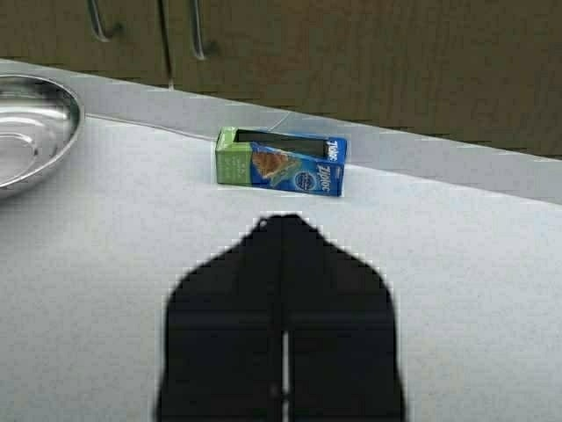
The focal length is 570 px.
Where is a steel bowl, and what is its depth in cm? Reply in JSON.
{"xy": [41, 113], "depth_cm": 81.9}
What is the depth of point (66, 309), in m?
0.627
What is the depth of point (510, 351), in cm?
61.3
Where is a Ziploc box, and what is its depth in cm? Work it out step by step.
Location: (258, 158)
Opposite edges: (215, 154), (344, 167)
Size in the image = √((344 - 215)² + (167 - 154)²) = 130 px
Physical size ≈ 16.8 cm
Distance from the camera = focal length × physical size / size in the image = 570 × 16.8 / 130 = 73.7 cm
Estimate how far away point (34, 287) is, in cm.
64.5
